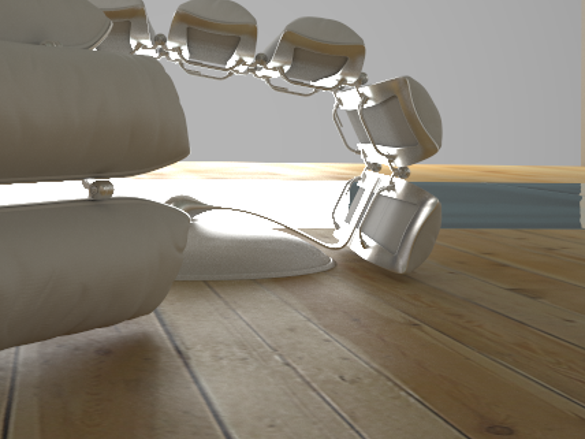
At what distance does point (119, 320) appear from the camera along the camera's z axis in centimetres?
124

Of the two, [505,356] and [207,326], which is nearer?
[505,356]

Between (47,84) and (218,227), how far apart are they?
0.89 m

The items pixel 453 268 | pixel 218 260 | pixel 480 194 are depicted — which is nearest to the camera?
pixel 218 260

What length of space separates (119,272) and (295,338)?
22 centimetres

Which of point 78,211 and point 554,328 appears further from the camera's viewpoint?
point 554,328

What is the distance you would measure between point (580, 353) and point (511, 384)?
0.19 meters

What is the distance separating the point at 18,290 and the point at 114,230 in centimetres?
18

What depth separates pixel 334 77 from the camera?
1.87 m

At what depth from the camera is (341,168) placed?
6.85 meters

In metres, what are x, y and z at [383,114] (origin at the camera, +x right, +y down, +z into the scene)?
(0.14, -0.16, 1.84)

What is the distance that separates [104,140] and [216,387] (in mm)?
272

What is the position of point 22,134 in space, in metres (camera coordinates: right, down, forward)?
(-0.24, -0.07, 1.04)

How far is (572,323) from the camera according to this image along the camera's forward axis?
146 cm

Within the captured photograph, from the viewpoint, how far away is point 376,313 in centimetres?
149

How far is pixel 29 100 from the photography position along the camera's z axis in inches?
41.1

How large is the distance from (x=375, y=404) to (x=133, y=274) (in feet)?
1.03

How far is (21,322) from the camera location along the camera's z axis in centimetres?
106

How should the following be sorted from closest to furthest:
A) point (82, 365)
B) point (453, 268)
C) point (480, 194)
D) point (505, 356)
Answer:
point (82, 365) < point (505, 356) < point (453, 268) < point (480, 194)

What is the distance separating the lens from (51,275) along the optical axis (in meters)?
1.09

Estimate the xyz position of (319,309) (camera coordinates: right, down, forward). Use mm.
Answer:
(31, 109, 1516)

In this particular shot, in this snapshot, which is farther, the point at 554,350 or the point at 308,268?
the point at 308,268

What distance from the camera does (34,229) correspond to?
110 centimetres
